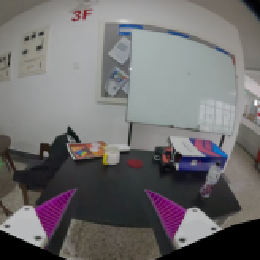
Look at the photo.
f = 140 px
which farther the whiteboard located at (179, 76) vs the dark worktop located at (111, 184): the whiteboard
pixel (149, 70) camera distance: 112.2 centimetres
estimated depth of pixel (67, 48): 136.6 centimetres
direct distance the dark worktop located at (111, 184)–the whiteboard located at (179, 76): 104.8 centimetres
pixel (122, 233) depth value: 103.6 centimetres
